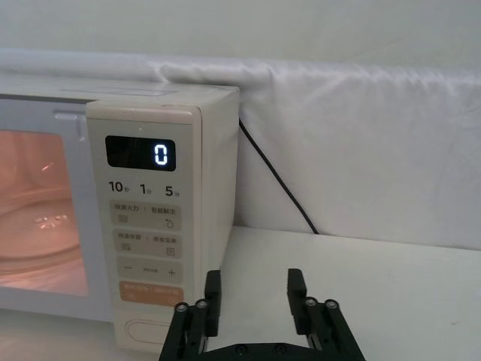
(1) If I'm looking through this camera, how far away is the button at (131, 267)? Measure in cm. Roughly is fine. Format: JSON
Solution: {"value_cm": 25}
